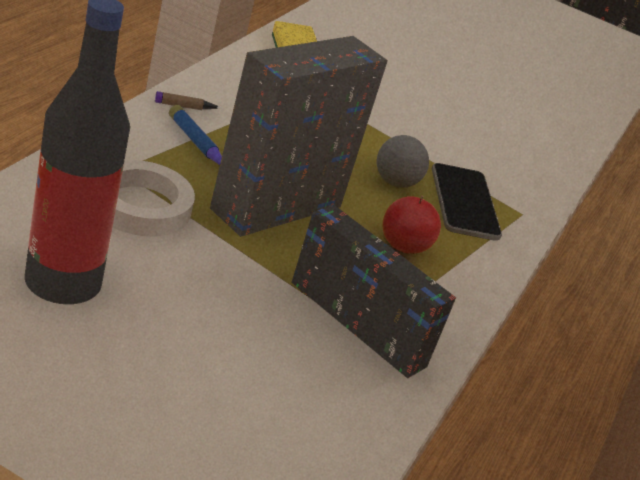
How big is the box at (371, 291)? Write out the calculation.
Actual size ≈ 17.6 cm
Opposite edges: (304, 240), (437, 342)
Size in pixels = √((437 - 304)² + (342 - 240)²) = 168 px
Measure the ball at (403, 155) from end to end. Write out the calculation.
Actual size ≈ 6.5 cm
Opposite edges: (403, 135), (403, 187)
Size in pixels = 187 - 135 = 52 px
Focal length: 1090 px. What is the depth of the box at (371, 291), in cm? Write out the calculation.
Depth = focal length · actual size / size in pixels = 1090 · 17.6 / 168 = 114.2 cm
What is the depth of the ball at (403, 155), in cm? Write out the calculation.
Depth = focal length · actual size / size in pixels = 1090 · 6.5 / 52 = 136.2 cm
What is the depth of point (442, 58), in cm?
176.7
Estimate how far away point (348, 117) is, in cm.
122.9
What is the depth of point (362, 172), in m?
1.41
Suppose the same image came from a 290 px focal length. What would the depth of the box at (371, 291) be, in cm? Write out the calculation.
Depth = focal length · actual size / size in pixels = 290 · 17.6 / 168 = 30.4 cm
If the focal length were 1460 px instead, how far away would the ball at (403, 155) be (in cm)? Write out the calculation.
Depth = focal length · actual size / size in pixels = 1460 · 6.5 / 52 = 182.5 cm
